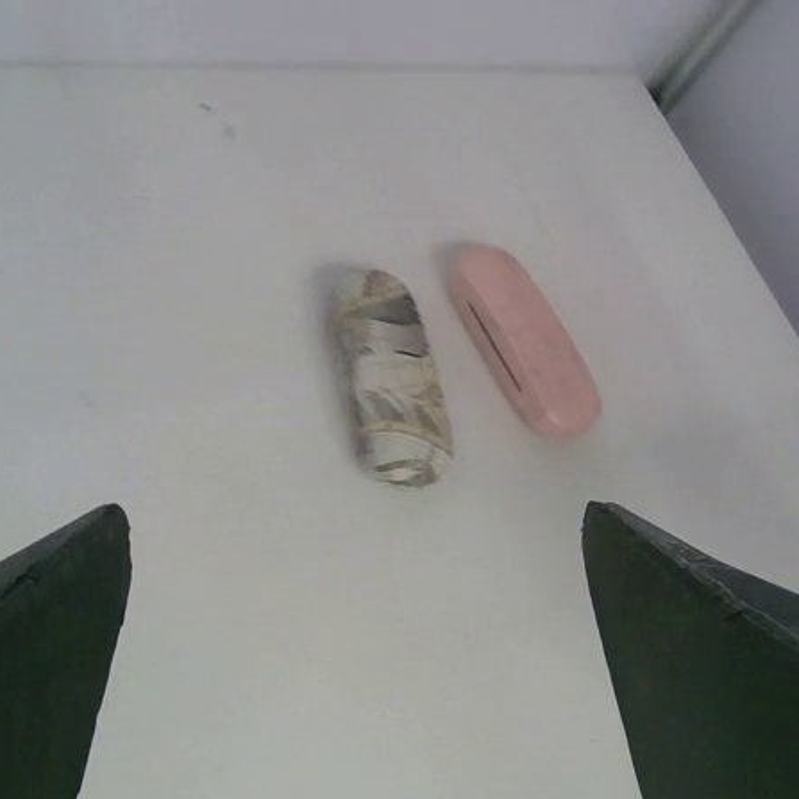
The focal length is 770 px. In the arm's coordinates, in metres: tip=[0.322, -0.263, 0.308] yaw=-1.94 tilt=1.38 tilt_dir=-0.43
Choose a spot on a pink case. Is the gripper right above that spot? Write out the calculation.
Pink case: at (521, 338)
Spot straight below the gripper: (182, 724)
Gap right in the image: about 0.204 m
Gap up in the image: about 0.261 m
Image right, in the arm's axes = (cos(yaw), sin(yaw)) = (cos(-1.94), sin(-1.94)) = (-0.361, -0.933)
Image up, in the arm's axes = (-sin(yaw), cos(yaw)) = (0.933, -0.361)
Move = gap right * image right + gap up * image up = 0.204 * (-0.361, -0.933) + 0.261 * (0.933, -0.361) = (0.170, -0.285) m
Goal = tip + move = (0.322, -0.263) + (0.170, -0.285) = (0.492, -0.548) m
Distance to move = sqrt(0.170^2 + (-0.285)^2) = 0.332 m
Lined up (within 0.02 m)? 0.332 >= 0.02, so no
